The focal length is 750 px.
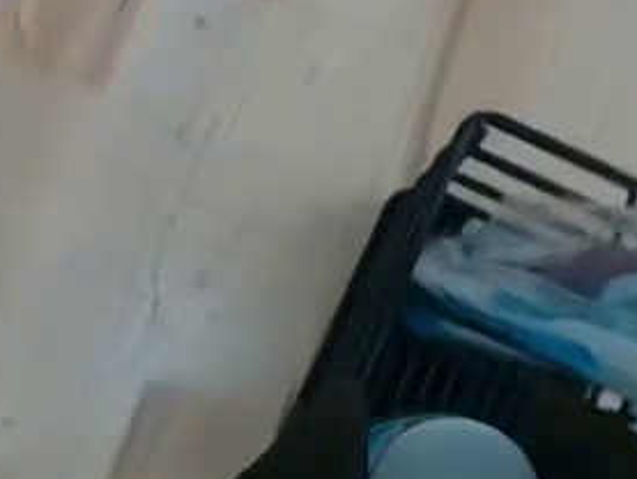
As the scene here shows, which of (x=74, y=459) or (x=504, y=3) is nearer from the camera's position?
(x=74, y=459)

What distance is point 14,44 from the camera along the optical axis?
24.6 cm

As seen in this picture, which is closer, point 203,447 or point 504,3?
point 203,447

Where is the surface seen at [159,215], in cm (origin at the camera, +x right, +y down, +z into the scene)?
(-4.9, -0.7, 24.0)

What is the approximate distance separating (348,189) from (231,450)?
0.089 m

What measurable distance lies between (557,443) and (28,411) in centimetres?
18.9

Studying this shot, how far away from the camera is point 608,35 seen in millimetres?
252

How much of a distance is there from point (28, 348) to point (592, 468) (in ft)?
0.644

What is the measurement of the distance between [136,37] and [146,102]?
0.021m

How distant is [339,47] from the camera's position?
24.9cm

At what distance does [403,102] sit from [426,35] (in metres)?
0.024

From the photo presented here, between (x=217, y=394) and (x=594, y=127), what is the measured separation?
15.1cm

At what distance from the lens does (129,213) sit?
24.0 cm

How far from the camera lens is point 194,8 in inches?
9.82

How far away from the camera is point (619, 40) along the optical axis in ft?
0.827

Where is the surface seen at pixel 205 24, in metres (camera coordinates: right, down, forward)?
(-0.035, -0.068, 0.249)

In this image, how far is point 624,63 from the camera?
251 millimetres

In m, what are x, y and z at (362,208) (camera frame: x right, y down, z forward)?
(0.015, -0.010, 0.242)

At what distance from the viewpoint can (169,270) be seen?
237mm

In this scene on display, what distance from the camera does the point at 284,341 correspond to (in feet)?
0.772
